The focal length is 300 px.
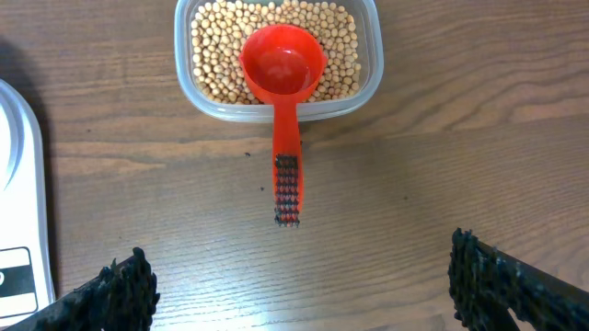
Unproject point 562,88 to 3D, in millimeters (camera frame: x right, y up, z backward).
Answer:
(312, 86, -340)

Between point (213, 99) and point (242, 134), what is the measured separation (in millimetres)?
64

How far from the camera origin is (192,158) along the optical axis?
283mm

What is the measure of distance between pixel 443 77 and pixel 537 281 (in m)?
0.310

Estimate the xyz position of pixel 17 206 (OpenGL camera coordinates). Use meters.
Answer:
(-0.223, -0.035, -0.241)

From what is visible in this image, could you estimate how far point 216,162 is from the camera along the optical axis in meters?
0.285

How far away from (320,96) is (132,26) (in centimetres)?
19.9

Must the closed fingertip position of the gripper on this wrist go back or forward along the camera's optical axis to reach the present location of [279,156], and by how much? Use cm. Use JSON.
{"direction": "forward", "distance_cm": 11.5}

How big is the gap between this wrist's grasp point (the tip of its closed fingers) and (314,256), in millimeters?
200

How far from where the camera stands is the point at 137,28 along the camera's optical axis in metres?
0.289

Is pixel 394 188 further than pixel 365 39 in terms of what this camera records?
Yes

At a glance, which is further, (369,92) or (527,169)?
(527,169)

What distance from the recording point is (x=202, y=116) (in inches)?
11.33

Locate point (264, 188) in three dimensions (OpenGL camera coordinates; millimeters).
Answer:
(-26, -24, -288)

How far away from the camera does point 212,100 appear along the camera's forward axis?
0.718 ft

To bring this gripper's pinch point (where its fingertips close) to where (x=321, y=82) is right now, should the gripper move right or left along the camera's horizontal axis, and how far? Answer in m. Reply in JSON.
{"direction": "right", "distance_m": 0.025}

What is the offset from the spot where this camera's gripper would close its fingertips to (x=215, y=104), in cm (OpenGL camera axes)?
(-5.5, 7.8, -12.3)

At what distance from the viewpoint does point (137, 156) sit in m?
0.277

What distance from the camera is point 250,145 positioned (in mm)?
290

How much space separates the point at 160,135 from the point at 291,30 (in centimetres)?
15.3

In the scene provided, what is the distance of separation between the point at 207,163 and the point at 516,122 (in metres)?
0.335

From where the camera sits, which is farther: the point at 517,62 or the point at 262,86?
the point at 517,62

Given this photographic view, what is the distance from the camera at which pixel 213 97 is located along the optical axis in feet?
0.760

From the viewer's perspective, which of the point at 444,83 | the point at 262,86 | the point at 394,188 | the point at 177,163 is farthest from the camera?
the point at 444,83

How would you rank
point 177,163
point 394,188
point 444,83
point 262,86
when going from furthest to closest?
point 444,83, point 394,188, point 177,163, point 262,86

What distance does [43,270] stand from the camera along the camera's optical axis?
0.794ft

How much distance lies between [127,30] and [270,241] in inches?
9.69
